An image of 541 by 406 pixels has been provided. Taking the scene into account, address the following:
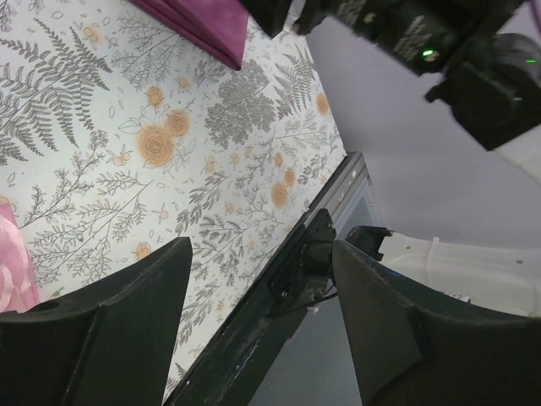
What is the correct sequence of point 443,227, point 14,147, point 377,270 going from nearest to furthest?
1. point 377,270
2. point 14,147
3. point 443,227

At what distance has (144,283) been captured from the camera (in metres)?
0.094

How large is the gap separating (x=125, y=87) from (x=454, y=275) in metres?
0.428

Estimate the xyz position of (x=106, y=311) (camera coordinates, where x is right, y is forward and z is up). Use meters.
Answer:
(-0.035, 0.072, -0.023)

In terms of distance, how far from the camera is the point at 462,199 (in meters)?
0.674

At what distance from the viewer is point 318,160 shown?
61.5 cm

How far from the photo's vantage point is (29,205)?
0.280 meters

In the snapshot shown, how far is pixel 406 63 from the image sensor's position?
270 millimetres

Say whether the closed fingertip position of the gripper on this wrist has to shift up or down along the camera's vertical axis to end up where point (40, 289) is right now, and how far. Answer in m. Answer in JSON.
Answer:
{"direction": "down", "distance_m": 0.055}

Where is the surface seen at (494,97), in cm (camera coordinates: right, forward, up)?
(16.8, 24.0, 7.9)

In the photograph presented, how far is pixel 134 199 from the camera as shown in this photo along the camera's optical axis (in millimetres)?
350

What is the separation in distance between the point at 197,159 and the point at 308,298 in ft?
1.024

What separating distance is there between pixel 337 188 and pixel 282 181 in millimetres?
176

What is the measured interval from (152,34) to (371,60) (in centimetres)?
39.4

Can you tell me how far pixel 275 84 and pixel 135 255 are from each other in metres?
0.337

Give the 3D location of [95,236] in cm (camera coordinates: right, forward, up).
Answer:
(-16.4, 32.0, -2.9)

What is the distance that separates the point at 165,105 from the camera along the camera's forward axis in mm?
378

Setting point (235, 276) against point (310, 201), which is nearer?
point (235, 276)

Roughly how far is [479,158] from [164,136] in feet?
1.846

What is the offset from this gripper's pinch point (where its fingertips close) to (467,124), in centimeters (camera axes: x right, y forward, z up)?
(16.7, 11.8, 8.4)

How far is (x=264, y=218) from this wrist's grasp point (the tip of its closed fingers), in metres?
0.354

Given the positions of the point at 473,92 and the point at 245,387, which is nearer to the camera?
the point at 473,92

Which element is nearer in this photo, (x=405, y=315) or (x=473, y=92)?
(x=405, y=315)

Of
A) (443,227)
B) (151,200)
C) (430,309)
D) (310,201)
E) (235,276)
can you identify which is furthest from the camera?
(443,227)

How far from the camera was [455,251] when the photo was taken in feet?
1.337

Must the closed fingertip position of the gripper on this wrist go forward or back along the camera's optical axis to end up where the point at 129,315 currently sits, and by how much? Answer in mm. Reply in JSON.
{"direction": "back", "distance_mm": 65}

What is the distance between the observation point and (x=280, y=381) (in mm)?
530
